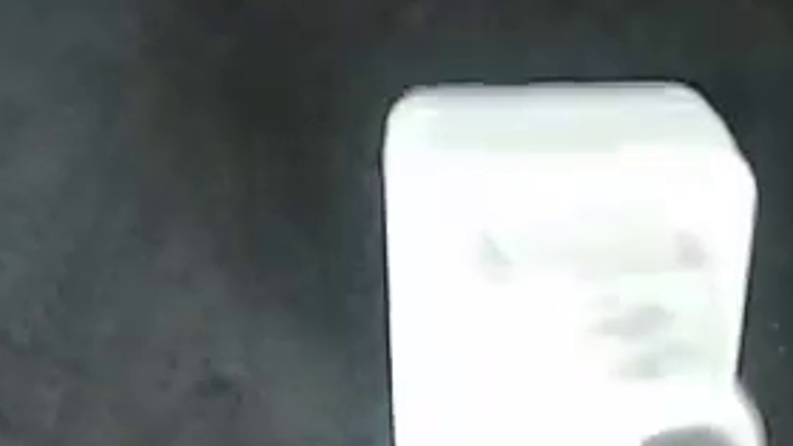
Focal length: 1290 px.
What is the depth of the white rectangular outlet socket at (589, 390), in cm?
10.8
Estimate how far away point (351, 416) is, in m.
0.13
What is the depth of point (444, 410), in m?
0.11
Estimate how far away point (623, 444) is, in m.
0.11
